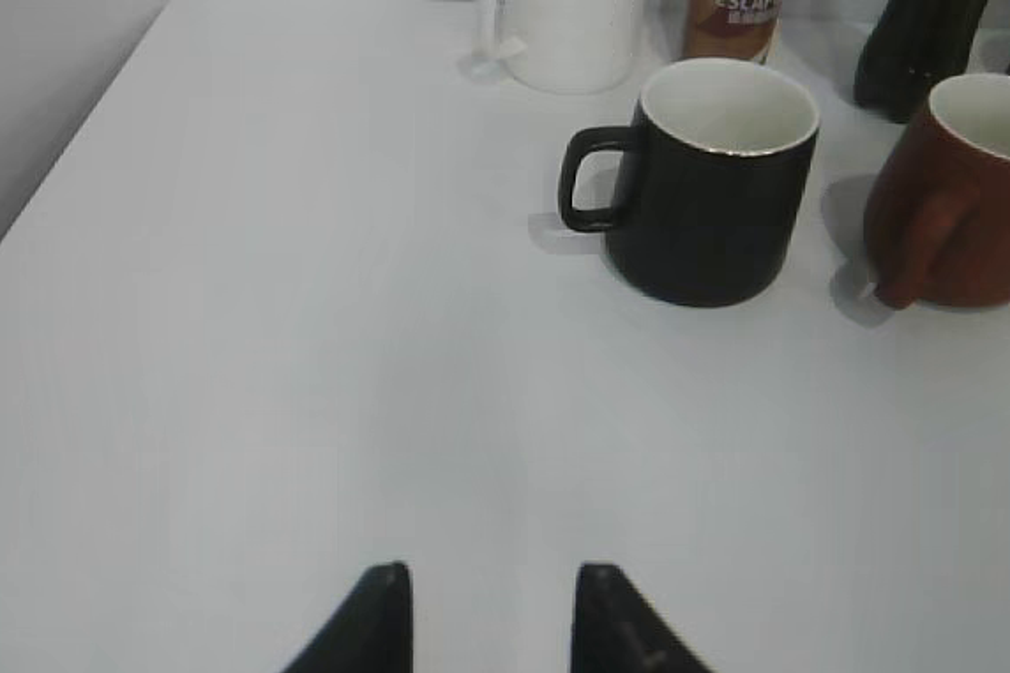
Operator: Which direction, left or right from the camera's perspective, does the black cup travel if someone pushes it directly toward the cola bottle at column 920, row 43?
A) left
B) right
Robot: B
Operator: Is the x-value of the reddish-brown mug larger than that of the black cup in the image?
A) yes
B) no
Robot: A
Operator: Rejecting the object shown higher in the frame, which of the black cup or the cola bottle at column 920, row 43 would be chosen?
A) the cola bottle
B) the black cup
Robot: B
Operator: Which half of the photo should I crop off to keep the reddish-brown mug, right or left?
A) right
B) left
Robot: B
